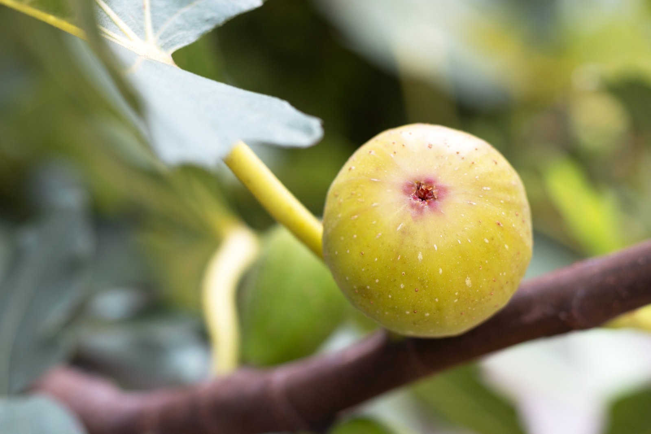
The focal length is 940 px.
What is the depth value of the fig stem at x=224, y=295? Answer in millimeters. Reply in plain English.
It's about 285 mm away.
To pick up the fig stem at x=224, y=295, how wide is it across? Answer in millimeters. Reply in plain English.
10 mm, roughly.
What's the unripe fig at x=426, y=230's width? Answer in millimeters. Reply in plain English.
My estimate is 43 mm.
Depth of the unripe fig at x=426, y=230 from the viewer? Answer in millimeters. Reply in plain English.
I'd estimate 187 mm.
